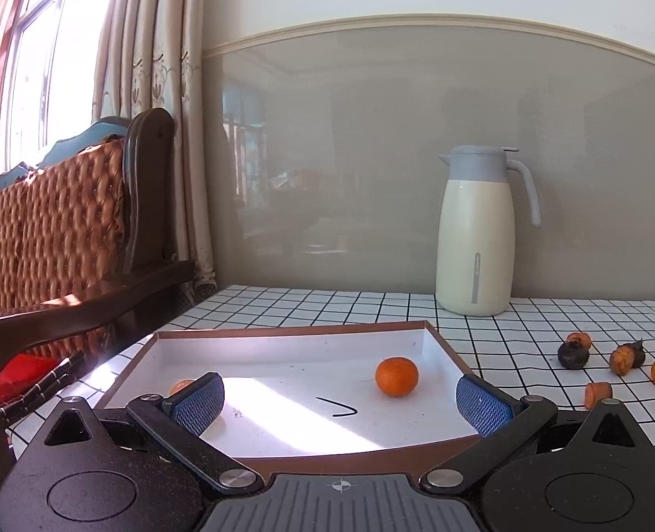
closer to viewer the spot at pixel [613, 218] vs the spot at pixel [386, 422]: the spot at pixel [386, 422]
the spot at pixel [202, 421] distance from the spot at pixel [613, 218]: 780 mm
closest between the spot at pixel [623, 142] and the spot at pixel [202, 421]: the spot at pixel [202, 421]
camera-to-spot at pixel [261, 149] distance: 719 mm
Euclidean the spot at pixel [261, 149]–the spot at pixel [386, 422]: 608 mm
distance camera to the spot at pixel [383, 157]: 659 mm
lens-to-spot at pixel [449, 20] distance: 554 mm
